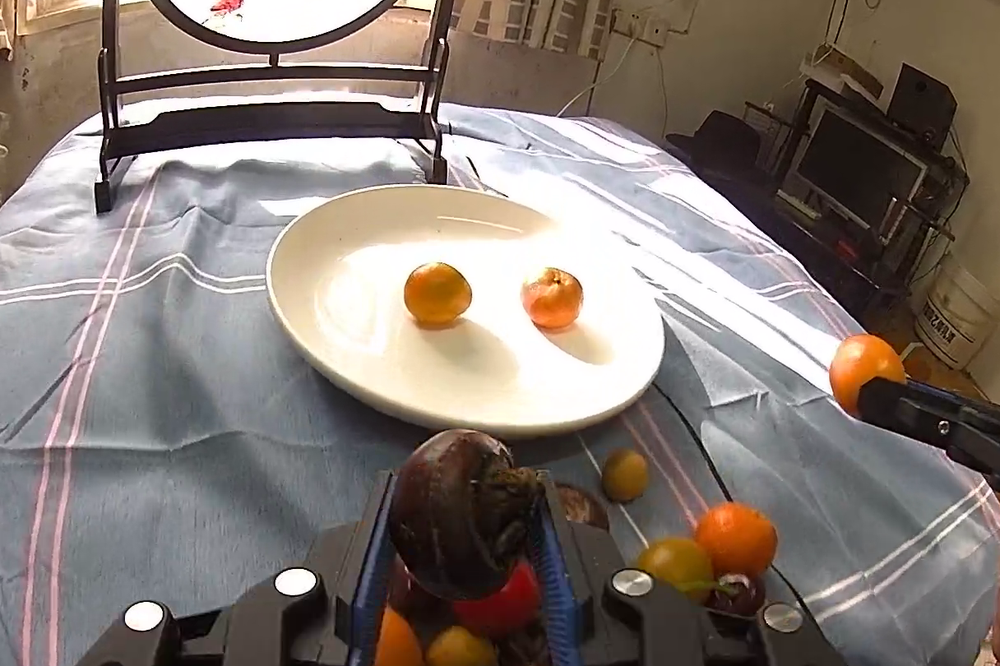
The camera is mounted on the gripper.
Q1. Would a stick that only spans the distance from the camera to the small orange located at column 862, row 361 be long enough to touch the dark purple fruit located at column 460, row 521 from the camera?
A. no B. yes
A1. B. yes

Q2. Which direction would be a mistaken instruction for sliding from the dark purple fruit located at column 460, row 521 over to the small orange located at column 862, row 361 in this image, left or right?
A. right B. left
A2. B. left

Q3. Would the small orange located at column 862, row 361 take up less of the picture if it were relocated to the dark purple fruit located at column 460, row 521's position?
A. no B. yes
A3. A. no

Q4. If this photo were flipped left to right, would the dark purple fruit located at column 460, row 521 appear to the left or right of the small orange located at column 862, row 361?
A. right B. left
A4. A. right

